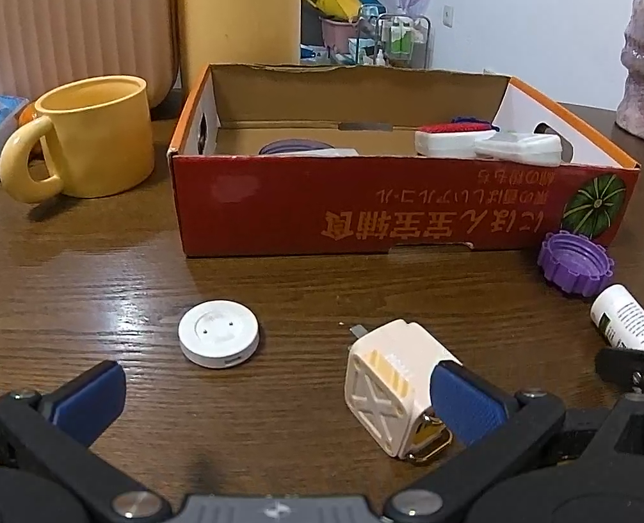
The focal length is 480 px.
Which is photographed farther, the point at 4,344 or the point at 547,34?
the point at 547,34

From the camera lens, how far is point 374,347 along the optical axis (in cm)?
19.0

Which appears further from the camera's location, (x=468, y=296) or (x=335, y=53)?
(x=335, y=53)

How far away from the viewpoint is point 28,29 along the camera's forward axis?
1.273ft

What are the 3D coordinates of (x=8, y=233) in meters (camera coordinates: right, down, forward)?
(-0.233, -0.020, 0.303)

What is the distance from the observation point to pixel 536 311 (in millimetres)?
271

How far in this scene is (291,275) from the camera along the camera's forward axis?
0.287 m

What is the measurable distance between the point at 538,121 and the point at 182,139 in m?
0.340

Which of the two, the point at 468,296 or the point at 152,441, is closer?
the point at 152,441

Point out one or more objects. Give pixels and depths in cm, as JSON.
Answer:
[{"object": "white round disc", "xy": [219, 333], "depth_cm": 23.2}, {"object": "cream plug adapter", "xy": [394, 387], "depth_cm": 17.4}]

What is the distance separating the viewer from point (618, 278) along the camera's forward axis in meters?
0.304

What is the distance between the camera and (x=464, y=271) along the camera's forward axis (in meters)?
0.299

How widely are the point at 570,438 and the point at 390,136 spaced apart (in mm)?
423

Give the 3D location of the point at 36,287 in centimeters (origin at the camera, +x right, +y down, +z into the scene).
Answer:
(-17.7, 1.8, 26.0)

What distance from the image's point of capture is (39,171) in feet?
1.240

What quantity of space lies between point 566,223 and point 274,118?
0.298m

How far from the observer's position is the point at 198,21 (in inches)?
17.31

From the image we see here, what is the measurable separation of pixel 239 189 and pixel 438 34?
6.266 feet
